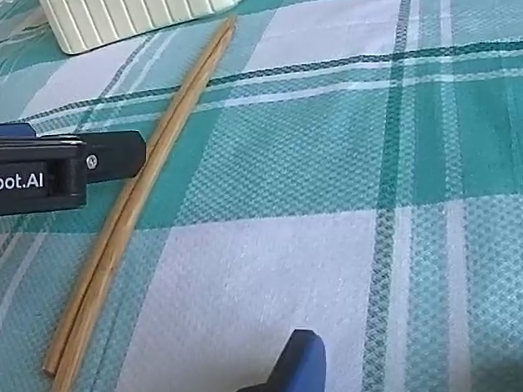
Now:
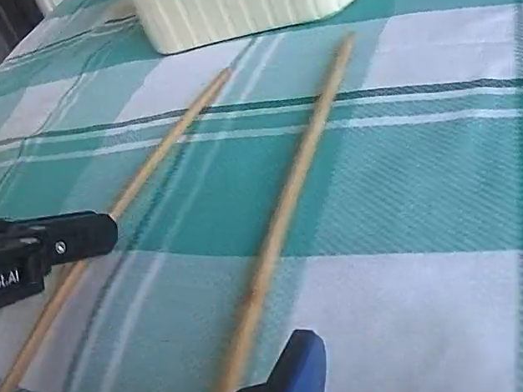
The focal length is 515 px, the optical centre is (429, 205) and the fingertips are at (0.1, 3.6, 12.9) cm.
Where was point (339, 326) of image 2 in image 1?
[195, 290]
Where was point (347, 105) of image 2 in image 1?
[226, 87]
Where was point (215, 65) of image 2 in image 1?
[114, 61]
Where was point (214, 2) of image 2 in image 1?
[115, 0]
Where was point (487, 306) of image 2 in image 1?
[343, 265]
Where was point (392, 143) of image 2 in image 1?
[264, 118]
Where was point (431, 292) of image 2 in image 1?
[286, 253]
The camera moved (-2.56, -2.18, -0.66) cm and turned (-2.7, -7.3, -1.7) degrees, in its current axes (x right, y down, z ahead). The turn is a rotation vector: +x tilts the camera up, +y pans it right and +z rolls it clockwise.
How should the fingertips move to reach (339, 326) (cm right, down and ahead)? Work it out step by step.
Same point in image 1: (195, 290)
Lens distortion: too large to triangulate
Depth ≈ 16.3 cm
Right of the camera ≈ -2.9 cm
Down from the camera ≈ 4.0 cm
Offset = (right, down, depth) − fingertips = (-2.9, 4.0, 16.3) − (0.1, 3.6, 12.9) = (-3.0, 0.4, 3.4) cm
Between the fingers? no
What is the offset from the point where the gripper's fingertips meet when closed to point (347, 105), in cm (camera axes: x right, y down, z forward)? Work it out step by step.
Same point in image 1: (226, 87)
Lens distortion: too large to triangulate
Depth ≈ 23.9 cm
Right of the camera = (x − centre x) × depth ÷ focal length = (347 − 429) × 23.9 ÷ 515 = -3.8 cm
Down from the camera = (y − centre y) × depth ÷ focal length = (105 − 205) × 23.9 ÷ 515 = -4.6 cm
Offset = (right, down, depth) − fingertips = (-3.8, -4.6, 23.9) − (0.1, 3.6, 12.9) = (-3.9, -8.2, 11.0) cm
Between the fingers? no
